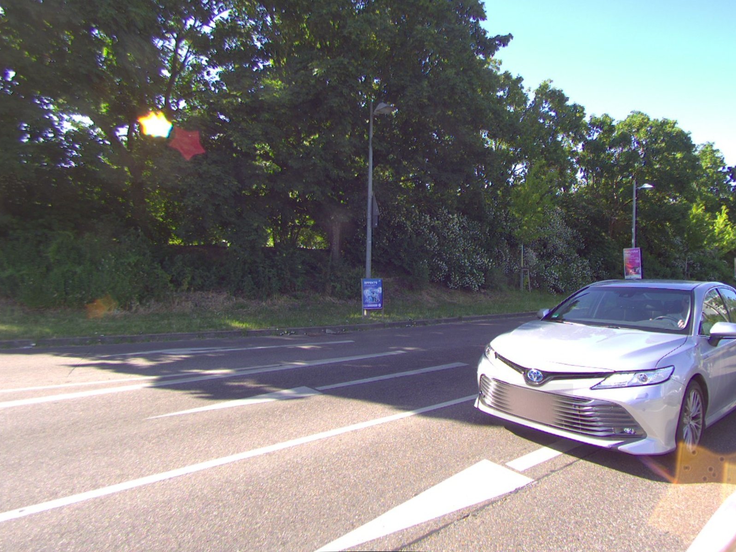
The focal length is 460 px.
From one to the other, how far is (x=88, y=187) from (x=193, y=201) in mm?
6242

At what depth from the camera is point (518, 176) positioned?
3058 centimetres

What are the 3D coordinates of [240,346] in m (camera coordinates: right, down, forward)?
(-2.55, 1.36, 9.23)

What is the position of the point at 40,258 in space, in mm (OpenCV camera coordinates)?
(-8668, -436, 12276)

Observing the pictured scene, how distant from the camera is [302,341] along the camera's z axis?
10.0 metres

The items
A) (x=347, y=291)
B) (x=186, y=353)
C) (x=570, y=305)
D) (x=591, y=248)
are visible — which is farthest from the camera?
(x=591, y=248)

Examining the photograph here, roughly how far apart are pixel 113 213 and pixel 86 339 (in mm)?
6629

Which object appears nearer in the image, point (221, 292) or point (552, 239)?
point (221, 292)

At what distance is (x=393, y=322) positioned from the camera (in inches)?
514

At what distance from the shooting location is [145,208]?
18135 millimetres

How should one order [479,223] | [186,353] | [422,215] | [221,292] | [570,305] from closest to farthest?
[570,305] < [186,353] < [221,292] < [422,215] < [479,223]

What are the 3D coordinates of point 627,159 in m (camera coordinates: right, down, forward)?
(15.16, -6.53, 26.25)

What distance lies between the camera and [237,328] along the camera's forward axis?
10933 millimetres

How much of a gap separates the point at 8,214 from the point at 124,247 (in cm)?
602

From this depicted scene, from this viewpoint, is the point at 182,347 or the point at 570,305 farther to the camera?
the point at 182,347

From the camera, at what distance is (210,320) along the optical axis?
11.2 metres

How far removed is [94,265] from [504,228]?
19.8m

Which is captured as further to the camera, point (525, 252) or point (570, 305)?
point (525, 252)

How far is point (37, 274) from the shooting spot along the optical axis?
11.6 metres

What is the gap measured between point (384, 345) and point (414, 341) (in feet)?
3.11

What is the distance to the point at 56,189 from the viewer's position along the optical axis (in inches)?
576

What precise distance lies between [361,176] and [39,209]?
1038cm

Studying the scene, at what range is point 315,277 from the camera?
16739 mm
